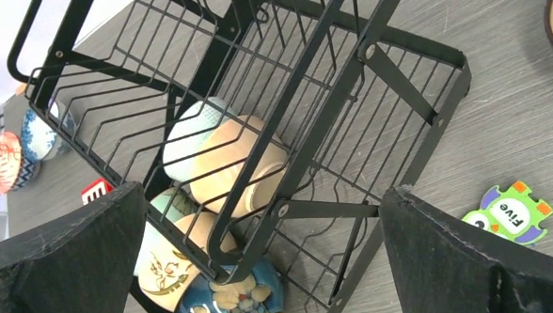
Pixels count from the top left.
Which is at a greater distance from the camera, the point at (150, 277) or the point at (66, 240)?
The point at (150, 277)
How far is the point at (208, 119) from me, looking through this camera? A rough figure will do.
45 centimeters
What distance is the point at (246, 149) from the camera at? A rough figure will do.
43 centimeters
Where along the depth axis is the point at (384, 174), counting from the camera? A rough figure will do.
44 centimeters
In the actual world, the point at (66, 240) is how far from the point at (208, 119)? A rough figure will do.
36 centimeters
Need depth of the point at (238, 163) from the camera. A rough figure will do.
43 centimeters
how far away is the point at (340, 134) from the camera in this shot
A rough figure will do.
47 centimeters
